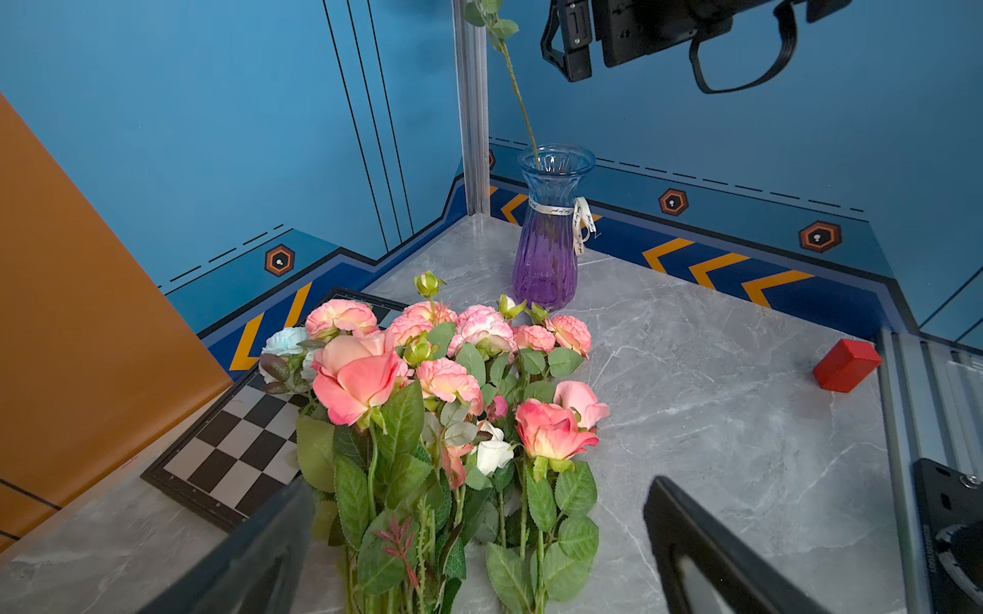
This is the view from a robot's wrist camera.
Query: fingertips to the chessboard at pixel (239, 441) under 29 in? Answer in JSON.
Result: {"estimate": true}
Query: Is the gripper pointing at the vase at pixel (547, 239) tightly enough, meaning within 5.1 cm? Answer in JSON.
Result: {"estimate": false}
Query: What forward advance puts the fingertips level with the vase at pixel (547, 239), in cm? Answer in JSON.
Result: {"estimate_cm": 41.2}
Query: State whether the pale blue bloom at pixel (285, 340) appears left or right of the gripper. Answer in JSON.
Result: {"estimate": "left"}
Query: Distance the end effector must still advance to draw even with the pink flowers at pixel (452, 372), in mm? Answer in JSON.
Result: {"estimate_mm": 192}
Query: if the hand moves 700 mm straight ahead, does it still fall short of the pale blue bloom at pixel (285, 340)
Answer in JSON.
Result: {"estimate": false}
